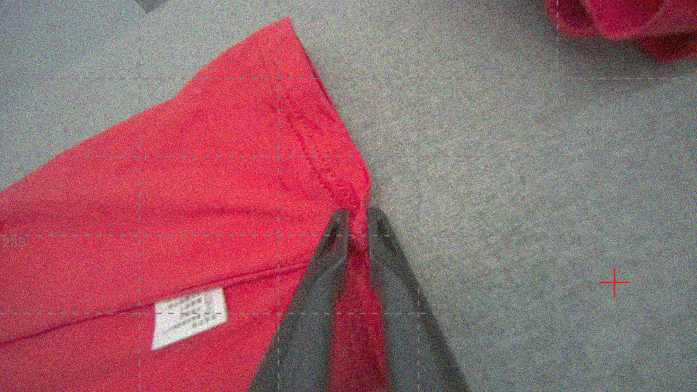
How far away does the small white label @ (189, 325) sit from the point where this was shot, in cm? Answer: 9.7
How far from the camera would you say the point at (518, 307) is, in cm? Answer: 7.9
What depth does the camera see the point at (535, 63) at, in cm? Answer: 10.3
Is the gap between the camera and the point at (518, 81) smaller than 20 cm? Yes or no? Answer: yes
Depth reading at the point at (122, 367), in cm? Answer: 10.1
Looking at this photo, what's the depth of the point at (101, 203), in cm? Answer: 12.1
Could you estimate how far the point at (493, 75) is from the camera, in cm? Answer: 10.6
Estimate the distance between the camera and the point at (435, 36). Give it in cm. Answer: 12.0
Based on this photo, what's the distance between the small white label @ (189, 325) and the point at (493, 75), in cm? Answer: 15.1
